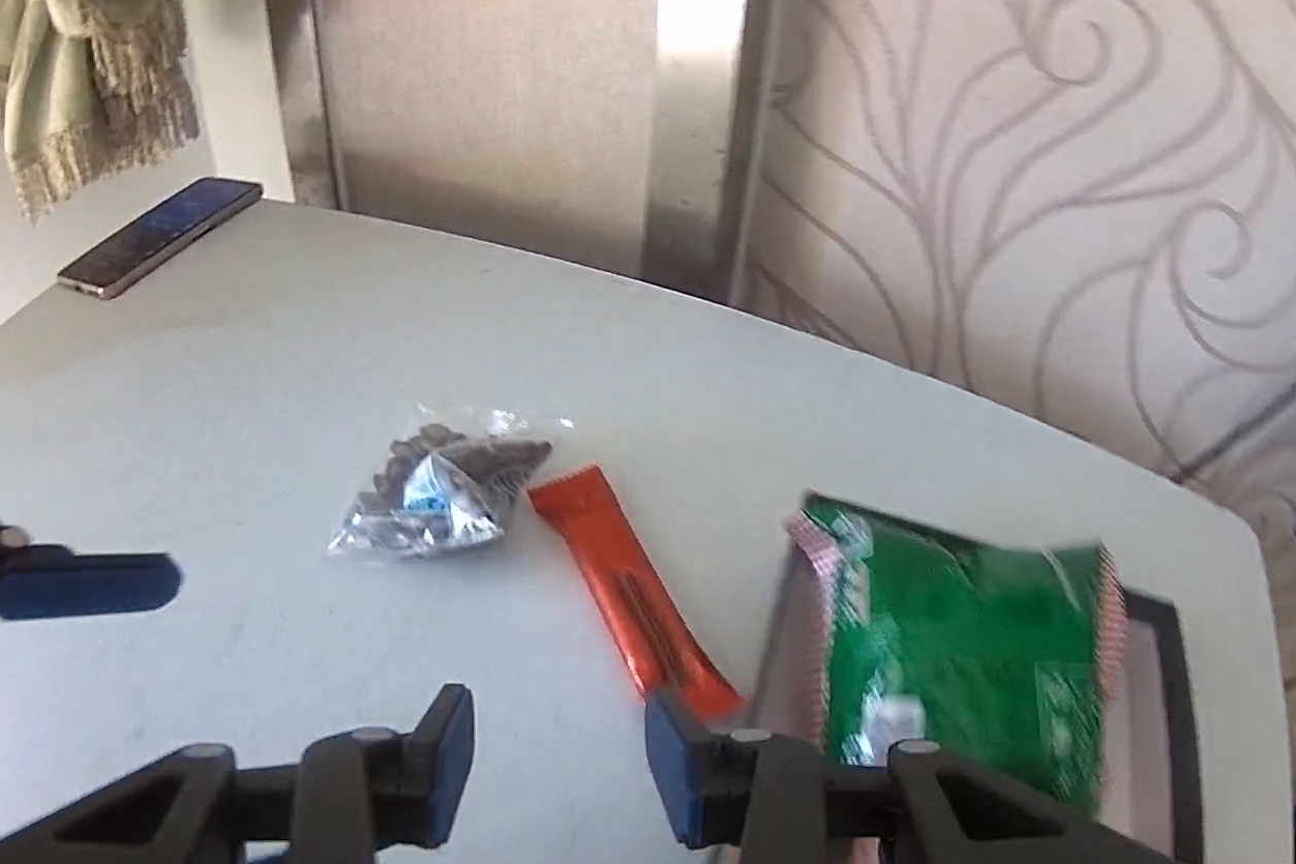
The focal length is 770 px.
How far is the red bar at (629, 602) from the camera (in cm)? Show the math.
Actual span ≈ 2.5 cm
Edge pixels: (603, 618), (662, 583)
Span in pixels = sqrt((662 - 603)^2 + (618 - 583)^2) = 69 px
Depth = focal length * actual span / span in pixels = 770 * 2.5 / 69 = 27.9 cm
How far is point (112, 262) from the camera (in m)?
0.443
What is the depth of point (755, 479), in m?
0.320
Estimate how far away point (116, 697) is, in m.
0.245
